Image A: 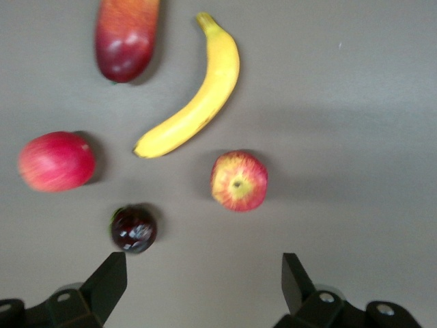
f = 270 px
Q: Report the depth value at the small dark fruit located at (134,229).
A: 32.6 centimetres.
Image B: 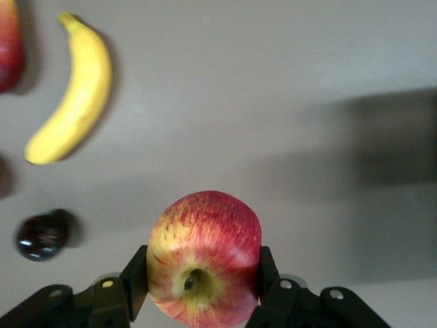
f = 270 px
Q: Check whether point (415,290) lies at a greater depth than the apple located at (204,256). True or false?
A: True.
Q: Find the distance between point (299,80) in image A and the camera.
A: 33.0 centimetres.
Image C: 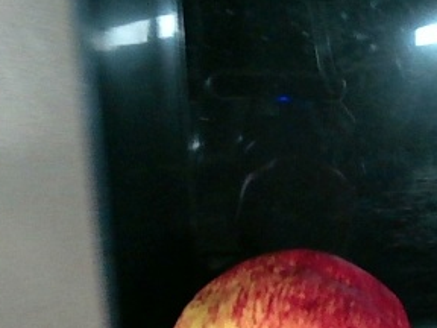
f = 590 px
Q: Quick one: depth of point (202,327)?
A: 13.7 centimetres.
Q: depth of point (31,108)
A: 26.6 centimetres.
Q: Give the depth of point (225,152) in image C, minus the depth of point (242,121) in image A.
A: -8.4 centimetres.
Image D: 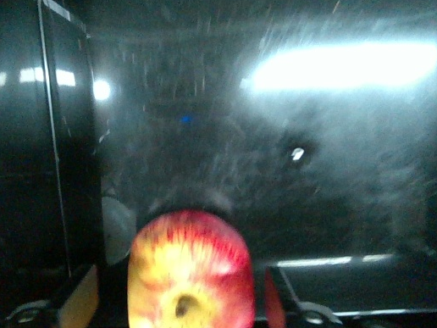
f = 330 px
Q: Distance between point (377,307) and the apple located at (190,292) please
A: 14.8 centimetres.
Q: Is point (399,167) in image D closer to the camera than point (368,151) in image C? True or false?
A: True.
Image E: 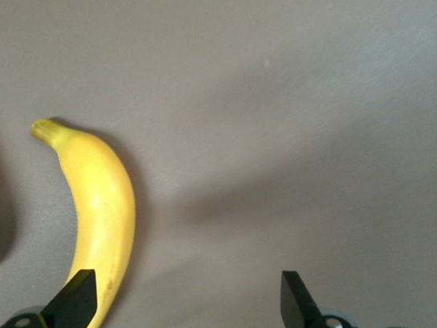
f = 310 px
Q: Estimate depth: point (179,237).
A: 23.9 centimetres.
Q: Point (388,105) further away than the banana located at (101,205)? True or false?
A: True.
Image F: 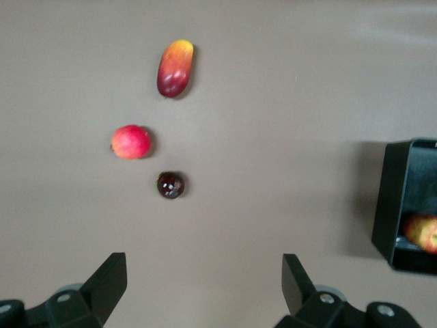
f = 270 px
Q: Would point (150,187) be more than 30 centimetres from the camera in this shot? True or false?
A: True.
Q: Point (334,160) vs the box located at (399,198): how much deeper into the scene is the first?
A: 9.5 centimetres.
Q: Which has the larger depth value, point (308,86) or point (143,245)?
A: Point (143,245).
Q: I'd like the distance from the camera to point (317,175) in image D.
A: 20.9 centimetres.
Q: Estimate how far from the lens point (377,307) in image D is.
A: 22.5 centimetres.
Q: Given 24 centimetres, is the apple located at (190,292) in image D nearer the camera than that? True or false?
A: True.
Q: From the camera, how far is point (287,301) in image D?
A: 12.2 centimetres.
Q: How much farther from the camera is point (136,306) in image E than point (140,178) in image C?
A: 3.4 centimetres.
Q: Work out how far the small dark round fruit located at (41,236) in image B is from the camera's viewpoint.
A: 32.9 centimetres.
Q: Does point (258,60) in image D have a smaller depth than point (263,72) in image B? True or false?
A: True.
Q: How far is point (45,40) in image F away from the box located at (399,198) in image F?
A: 81.8 centimetres.
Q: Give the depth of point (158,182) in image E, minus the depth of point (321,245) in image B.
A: -12.8 centimetres.
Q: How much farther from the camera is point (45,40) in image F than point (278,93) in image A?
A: 27.6 centimetres.
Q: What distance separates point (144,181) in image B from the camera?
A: 35.7 centimetres.
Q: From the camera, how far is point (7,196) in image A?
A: 37.3 centimetres.
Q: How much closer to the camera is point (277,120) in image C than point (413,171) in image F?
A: 29.1 centimetres.
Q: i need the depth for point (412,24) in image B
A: 30.3 centimetres.
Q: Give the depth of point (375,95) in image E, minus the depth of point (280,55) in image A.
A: -9.0 centimetres.
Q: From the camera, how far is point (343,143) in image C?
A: 25.2 centimetres.
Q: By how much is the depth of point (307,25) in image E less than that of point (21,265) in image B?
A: 16.3 centimetres.
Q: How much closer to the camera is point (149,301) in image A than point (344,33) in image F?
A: 12.8 centimetres.
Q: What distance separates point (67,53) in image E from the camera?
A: 22.9 centimetres.
